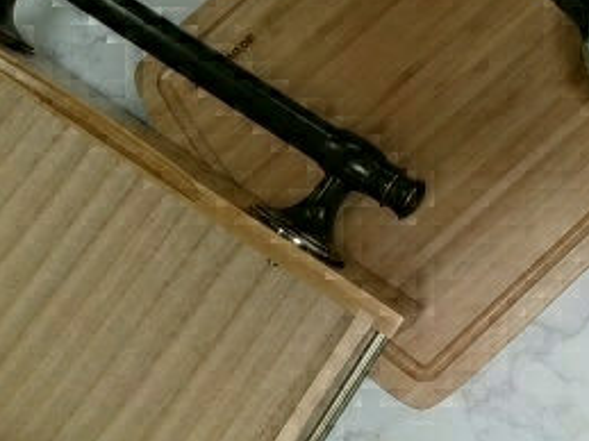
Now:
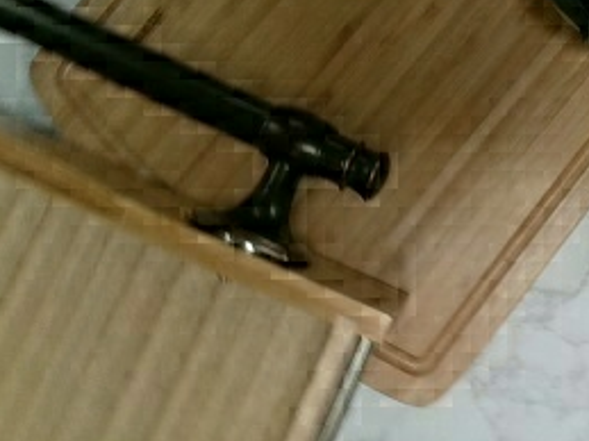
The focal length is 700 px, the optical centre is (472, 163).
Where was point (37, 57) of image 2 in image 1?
[143, 61]
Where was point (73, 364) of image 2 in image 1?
[131, 321]
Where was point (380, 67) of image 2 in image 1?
[431, 106]
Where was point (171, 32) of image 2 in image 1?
[259, 55]
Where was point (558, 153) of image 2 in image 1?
[575, 205]
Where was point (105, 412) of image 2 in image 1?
[150, 367]
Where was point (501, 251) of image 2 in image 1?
[511, 284]
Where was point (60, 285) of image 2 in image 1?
[132, 251]
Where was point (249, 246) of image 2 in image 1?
[297, 240]
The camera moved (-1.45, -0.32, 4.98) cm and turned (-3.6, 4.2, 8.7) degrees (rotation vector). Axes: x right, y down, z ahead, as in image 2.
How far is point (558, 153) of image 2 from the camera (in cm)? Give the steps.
Same point in image 1: (575, 205)
Lens distortion: small
With the camera's turn undone = (575, 205) rotated by (3.6, -4.2, -8.7) degrees = (525, 149)
Disparity in x = 525 - 558 = -33 px
Pixels from centre = 525 - 472 = 53 px
Depth = (focal length * move right - pixels from centre * move ahead) / disparity = (700 * (-1.45) - 53 * 4.98) / (-33) = (-1015 - 263.94) / (-33) = -1278.94 / (-33) = 38.8 cm
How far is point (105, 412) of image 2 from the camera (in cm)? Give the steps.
Same point in image 1: (150, 367)
Lens distortion: small
With the camera's turn undone = (150, 367) rotated by (3.6, -4.2, -8.7) degrees = (125, 377)
Disparity in y = 377 - 412 = -35 px
Pixels from centre = 377 - 163 = 214 px
Depth = (focal length * move down - pixels from centre * move ahead) / disparity = (700 * (-0.32) - 214 * 4.98) / (-35) = (-224 - 1065.72) / (-35) = -1289.72 / (-35) = 36.8 cm
